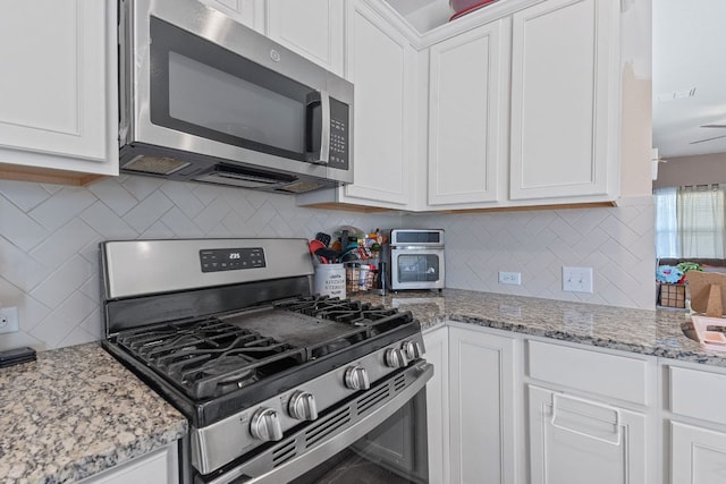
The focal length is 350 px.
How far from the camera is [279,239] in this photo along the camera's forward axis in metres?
1.54

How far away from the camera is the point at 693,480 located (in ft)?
3.41

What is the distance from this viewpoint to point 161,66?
88 cm

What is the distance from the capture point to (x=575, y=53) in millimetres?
1471

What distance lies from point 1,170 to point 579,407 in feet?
6.14

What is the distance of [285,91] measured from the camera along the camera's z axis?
1.18 m

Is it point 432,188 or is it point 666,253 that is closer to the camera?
point 432,188

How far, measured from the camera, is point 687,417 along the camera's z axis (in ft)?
3.45

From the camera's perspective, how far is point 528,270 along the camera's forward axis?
6.21 ft

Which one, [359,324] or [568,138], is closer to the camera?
[359,324]

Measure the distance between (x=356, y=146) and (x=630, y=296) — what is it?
4.63 feet

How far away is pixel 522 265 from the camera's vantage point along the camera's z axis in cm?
191

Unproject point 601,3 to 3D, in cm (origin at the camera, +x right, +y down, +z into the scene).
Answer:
(95, -95, 140)

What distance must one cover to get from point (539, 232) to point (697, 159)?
24.6 ft

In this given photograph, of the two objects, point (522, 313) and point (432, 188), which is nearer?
point (522, 313)

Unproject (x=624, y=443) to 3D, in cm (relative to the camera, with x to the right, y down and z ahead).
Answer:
(85, 66, 115)

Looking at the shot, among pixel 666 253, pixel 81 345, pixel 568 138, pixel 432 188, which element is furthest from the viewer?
pixel 666 253

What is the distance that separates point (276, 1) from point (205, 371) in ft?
3.84

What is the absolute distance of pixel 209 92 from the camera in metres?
0.98

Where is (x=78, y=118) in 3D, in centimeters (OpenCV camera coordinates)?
(-65, -28, 81)

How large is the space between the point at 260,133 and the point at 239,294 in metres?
0.62

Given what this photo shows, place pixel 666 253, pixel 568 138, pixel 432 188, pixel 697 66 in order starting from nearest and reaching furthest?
pixel 568 138
pixel 432 188
pixel 697 66
pixel 666 253

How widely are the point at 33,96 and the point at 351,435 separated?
41.2 inches
